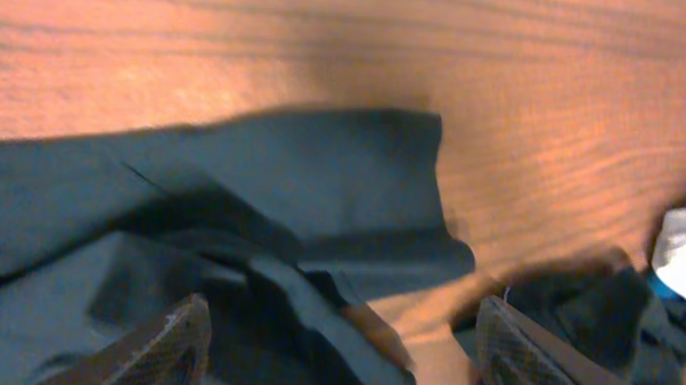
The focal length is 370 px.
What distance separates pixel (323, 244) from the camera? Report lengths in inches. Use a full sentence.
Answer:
Pixel (323, 244) has a depth from the camera of 9.5 inches.
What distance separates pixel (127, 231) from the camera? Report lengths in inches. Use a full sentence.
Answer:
Pixel (127, 231) has a depth from the camera of 8.6 inches.
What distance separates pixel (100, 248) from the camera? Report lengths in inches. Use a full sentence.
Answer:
Pixel (100, 248) has a depth from the camera of 7.9 inches.
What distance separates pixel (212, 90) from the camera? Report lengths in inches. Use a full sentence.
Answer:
Pixel (212, 90) has a depth from the camera of 9.0 inches.
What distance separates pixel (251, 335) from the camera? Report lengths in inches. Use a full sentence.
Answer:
Pixel (251, 335) has a depth from the camera of 8.7 inches.
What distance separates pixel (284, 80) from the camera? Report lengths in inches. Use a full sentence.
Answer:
Pixel (284, 80) has a depth from the camera of 9.3 inches.
